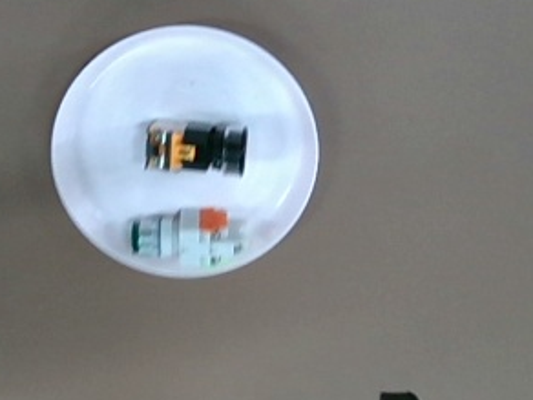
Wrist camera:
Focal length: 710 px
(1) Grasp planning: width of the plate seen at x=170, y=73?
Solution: My estimate is 18.7 cm.
